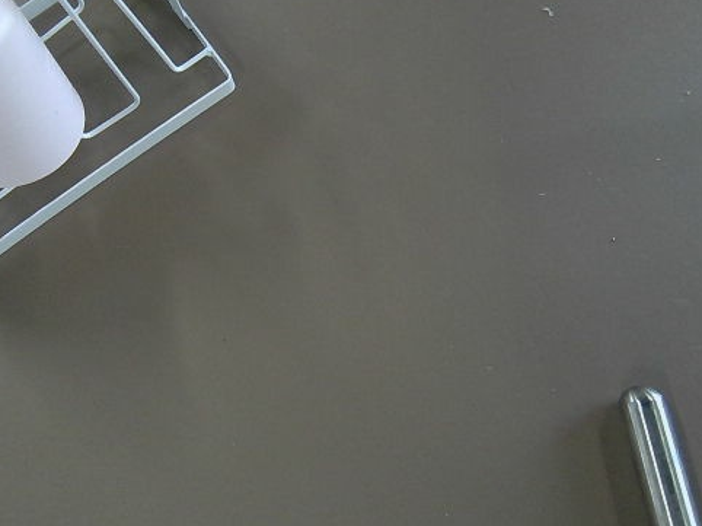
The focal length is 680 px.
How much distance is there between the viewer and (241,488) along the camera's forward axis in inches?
15.28

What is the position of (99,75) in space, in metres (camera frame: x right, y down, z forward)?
(-0.166, -0.124, 0.441)

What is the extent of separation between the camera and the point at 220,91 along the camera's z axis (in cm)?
43.2

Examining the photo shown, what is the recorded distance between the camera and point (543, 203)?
0.422 metres

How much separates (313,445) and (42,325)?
18.1 cm

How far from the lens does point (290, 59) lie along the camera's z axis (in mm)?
443

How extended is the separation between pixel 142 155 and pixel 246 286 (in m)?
0.111

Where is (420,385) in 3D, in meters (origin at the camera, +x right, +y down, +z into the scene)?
(0.040, 0.072, 0.400)

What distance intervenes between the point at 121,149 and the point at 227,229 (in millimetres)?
89

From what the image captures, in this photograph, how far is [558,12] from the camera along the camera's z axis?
0.448 metres

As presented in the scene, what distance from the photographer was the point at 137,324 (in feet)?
1.338

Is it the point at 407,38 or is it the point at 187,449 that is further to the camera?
the point at 407,38

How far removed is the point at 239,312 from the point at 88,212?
4.65 inches

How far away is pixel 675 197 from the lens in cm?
42.2

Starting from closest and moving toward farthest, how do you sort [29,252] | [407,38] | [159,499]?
[159,499] < [29,252] < [407,38]

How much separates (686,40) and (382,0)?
0.643ft

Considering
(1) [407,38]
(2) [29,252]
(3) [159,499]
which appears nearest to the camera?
(3) [159,499]

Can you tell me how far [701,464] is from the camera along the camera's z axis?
390mm

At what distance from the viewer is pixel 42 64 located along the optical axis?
0.311 metres

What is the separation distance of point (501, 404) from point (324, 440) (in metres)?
0.105

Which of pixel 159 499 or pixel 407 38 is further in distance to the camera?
pixel 407 38

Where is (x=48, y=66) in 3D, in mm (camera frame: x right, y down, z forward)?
(-144, -94, 316)
